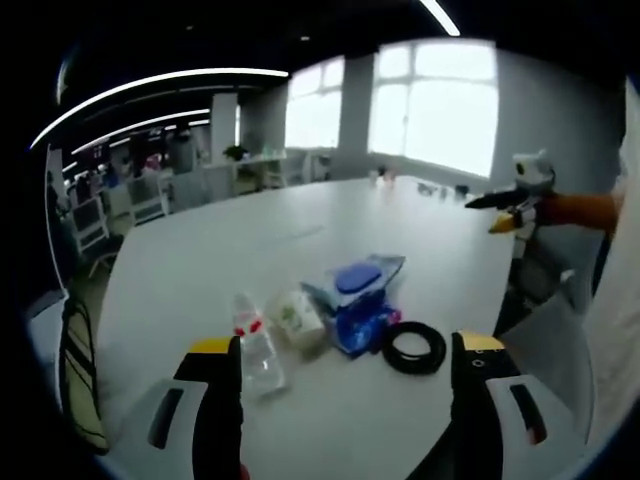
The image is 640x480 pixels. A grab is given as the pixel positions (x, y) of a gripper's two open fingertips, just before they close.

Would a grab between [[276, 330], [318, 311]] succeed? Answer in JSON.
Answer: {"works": true}

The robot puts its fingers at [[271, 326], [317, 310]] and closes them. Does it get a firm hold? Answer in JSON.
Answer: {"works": true}

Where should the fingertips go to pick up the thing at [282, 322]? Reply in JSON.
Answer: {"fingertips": [[272, 327], [318, 310]]}

